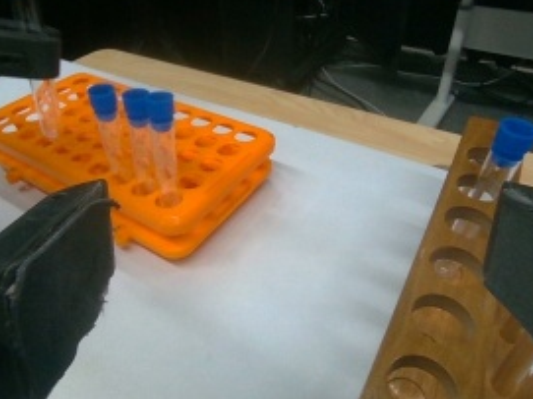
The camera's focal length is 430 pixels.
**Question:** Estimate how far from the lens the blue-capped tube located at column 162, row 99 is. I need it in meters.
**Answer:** It's about 0.236 m away.

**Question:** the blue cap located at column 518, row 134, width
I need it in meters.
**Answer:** Approximately 0.014 m.

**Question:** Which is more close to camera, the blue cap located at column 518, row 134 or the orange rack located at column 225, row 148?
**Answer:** Going with the blue cap.

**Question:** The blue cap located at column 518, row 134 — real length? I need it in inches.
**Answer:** Around 0.9 in, longest side.

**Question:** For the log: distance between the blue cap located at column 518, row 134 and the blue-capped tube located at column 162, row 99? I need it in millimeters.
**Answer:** Somewhere around 176 mm.

